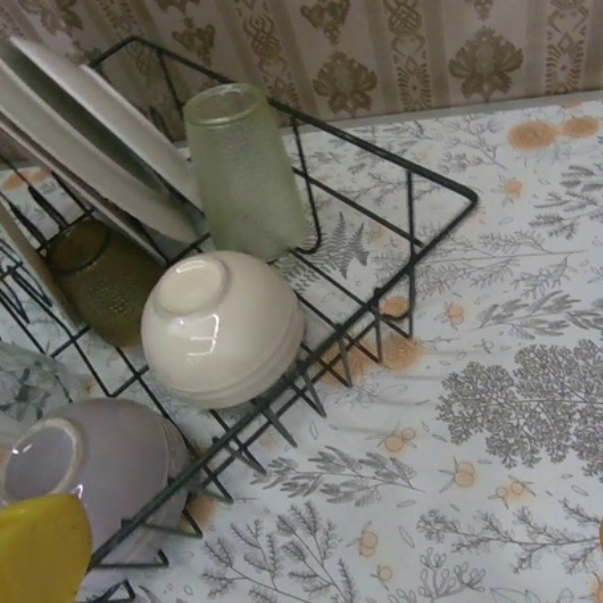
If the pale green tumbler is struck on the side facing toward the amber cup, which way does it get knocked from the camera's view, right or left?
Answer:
Right
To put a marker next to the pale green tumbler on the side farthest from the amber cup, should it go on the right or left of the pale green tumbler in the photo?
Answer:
Right
